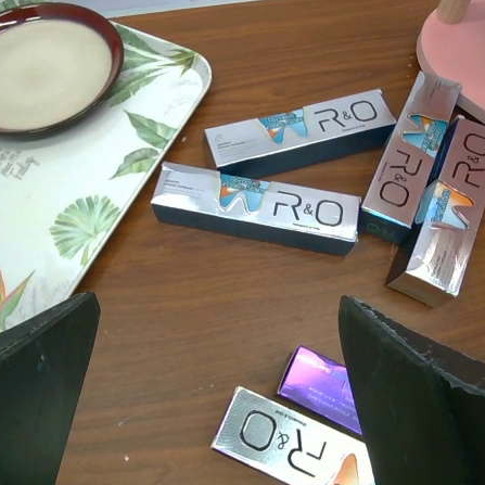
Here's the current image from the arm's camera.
How far must the arm move sideways so the gripper is aligned with the purple box at pixel 314,382? Round it.
right 0.06 m
Which way must you shift to be aligned with the tray at pixel 0,221: left or right?
left
Measured only along the gripper's pointing direction, how far away from the fingertips is the purple box at pixel 314,382? Round it.
0.05 m
Distance from the jaw tips to the tray at pixel 0,221 along the approach axis? Round it.
0.20 m
